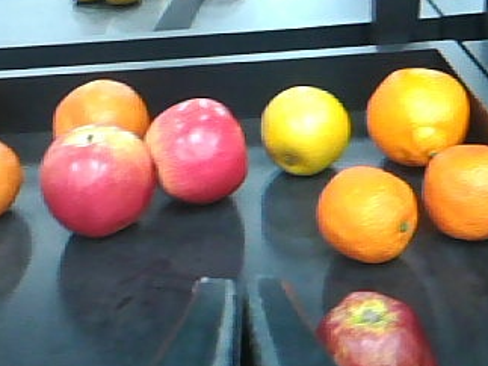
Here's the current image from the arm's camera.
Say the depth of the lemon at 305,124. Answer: Roughly 26.9in.
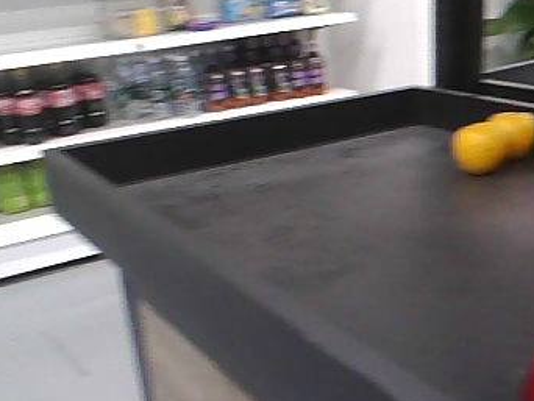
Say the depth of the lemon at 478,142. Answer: Roughly 45.8in.
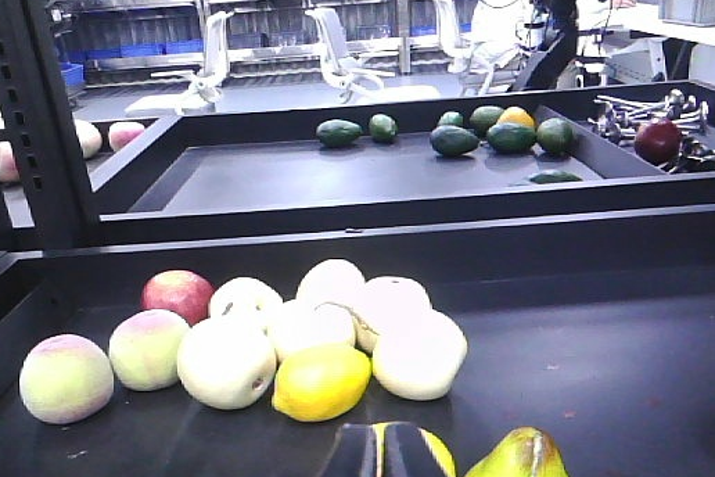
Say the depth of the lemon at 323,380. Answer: Roughly 22.7in.
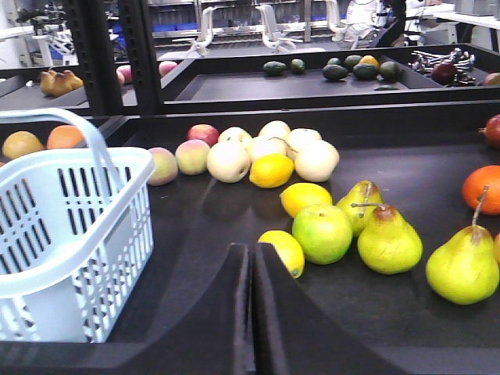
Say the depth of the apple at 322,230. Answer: Roughly 19.6in.
